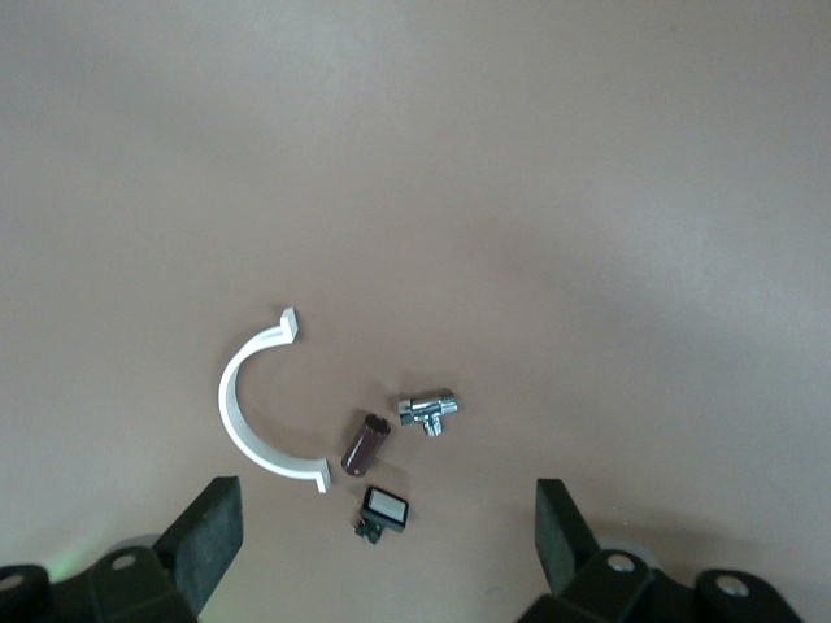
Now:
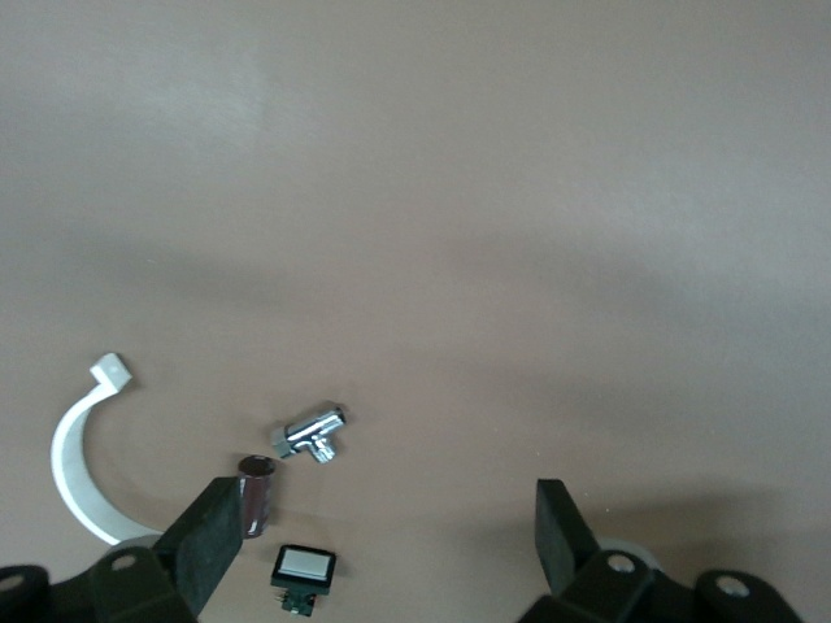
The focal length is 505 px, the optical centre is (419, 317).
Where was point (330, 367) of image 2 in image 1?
[458, 365]
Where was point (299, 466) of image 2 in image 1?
[410, 433]
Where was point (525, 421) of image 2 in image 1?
[590, 443]
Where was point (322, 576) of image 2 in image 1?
[400, 518]
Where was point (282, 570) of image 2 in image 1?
[371, 506]
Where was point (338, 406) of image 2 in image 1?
[453, 395]
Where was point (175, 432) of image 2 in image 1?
[318, 381]
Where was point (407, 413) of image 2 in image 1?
[504, 414]
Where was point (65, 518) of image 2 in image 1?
[205, 421]
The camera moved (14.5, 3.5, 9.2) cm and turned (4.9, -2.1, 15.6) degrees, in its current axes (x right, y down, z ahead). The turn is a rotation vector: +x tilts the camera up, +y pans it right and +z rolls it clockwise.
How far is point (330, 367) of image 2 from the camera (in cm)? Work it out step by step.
In image 1: (458, 365)
Lens distortion: small
Corrected for the turn = (458, 365) rotated by (-4.9, 2.1, -15.6) degrees = (495, 394)
Shift in x = 495 - 330 = 165 px
Pixels from centre = 495 - 419 = 76 px
Depth = (focal length × move right - pixels from centre × move ahead) / shift = (505 × 14.5 - 76 × 9.2) / 165 = (7322.5 - 699.2) / 165 = 6623.3 / 165 = 40.1 cm
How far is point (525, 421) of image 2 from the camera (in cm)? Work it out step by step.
In image 1: (590, 443)
Lens distortion: small
Corrected for the turn = (590, 443) rotated by (-4.9, 2.1, -15.6) degrees = (649, 436)
Shift in x = 649 - 525 = 124 px
Pixels from centre = 649 - 419 = 230 px
Depth = (focal length × move right - pixels from centre × move ahead) / shift = (505 × 14.5 - 230 × 9.2) / 124 = (7322.5 - 2116) / 124 = 5206.5 / 124 = 42.0 cm
